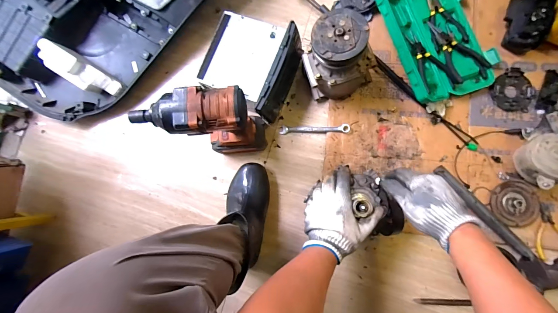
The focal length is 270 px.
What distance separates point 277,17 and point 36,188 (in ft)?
2.678

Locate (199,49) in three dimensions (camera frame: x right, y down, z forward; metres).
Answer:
(-0.227, -0.308, 0.768)

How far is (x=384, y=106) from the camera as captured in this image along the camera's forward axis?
2.168ft

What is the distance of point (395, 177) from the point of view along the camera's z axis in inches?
17.21

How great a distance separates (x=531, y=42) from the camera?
589mm

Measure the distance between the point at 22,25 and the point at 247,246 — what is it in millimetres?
843

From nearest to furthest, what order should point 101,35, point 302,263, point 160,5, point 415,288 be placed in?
point 302,263, point 415,288, point 160,5, point 101,35

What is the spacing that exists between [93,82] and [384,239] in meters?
0.825

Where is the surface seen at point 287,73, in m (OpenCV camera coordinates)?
(0.022, -0.200, 0.649)

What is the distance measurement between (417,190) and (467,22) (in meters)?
0.505

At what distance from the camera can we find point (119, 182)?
0.686m

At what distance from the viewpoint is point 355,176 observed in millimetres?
504

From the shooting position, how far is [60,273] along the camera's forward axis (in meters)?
0.208

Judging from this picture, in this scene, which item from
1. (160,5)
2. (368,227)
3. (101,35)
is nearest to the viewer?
(368,227)

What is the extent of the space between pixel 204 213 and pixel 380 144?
471mm

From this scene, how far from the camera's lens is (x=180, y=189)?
712 millimetres

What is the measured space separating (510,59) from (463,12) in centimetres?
15.8

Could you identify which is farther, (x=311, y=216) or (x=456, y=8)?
(x=456, y=8)

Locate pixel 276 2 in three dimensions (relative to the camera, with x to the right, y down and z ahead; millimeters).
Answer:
(-8, -424, 739)

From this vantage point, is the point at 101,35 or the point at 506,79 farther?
the point at 101,35

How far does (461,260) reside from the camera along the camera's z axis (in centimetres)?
34.7

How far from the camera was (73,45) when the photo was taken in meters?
0.750

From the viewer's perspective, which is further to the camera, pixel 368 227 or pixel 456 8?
pixel 456 8
